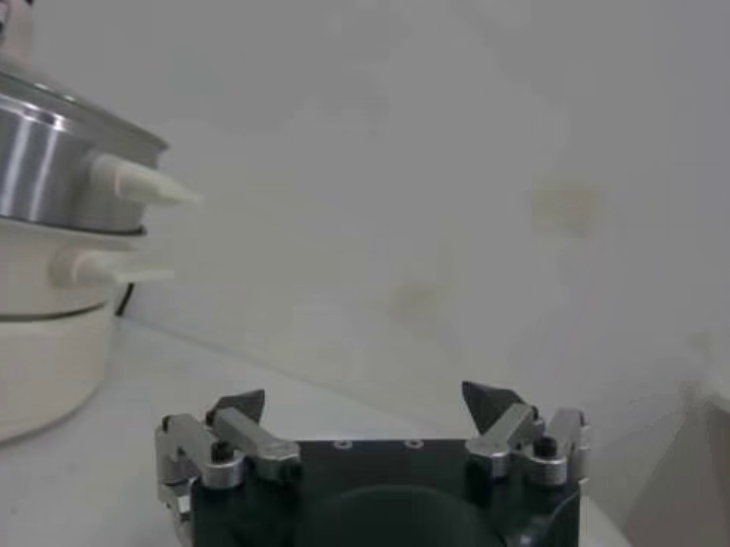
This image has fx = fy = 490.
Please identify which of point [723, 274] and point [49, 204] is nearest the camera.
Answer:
I'd say point [49, 204].
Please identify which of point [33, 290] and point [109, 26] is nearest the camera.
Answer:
I'd say point [33, 290].
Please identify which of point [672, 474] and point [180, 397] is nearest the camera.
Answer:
I'd say point [180, 397].
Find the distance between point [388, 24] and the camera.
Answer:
Looks like 62.8 cm.
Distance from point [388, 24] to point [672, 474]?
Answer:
Somewhere around 68.7 cm.
